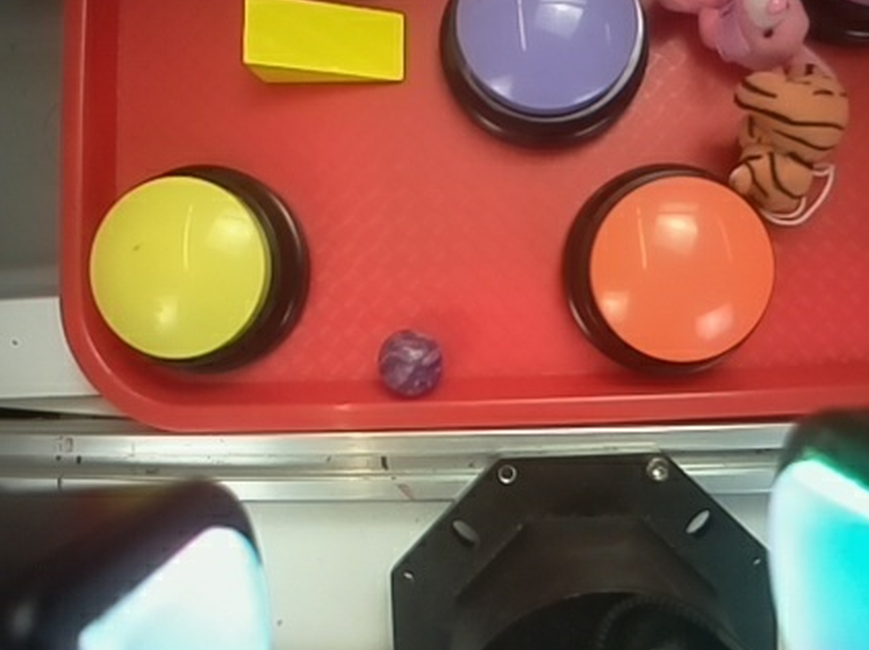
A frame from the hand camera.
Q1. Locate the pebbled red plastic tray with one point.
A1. column 167, row 103

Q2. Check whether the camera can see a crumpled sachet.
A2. no

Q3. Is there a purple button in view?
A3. yes

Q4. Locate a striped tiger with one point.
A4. column 791, row 128

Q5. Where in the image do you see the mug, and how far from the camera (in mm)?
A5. can't see any mug

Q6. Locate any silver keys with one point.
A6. no silver keys in this image

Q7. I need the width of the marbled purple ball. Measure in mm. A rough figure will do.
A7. ~24 millimetres

